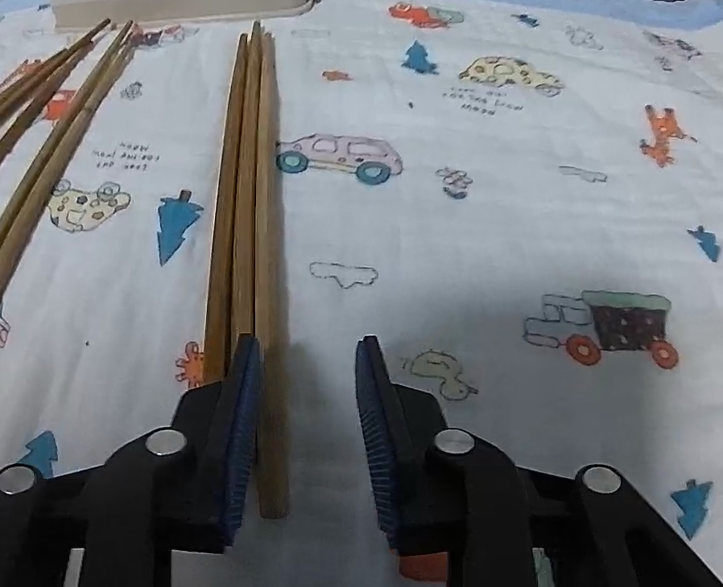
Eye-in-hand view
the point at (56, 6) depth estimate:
10.0 in
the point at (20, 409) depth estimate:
5.2 in
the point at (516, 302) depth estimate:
6.2 in
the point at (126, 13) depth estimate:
10.1 in
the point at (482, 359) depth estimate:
5.8 in
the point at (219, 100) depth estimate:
8.4 in
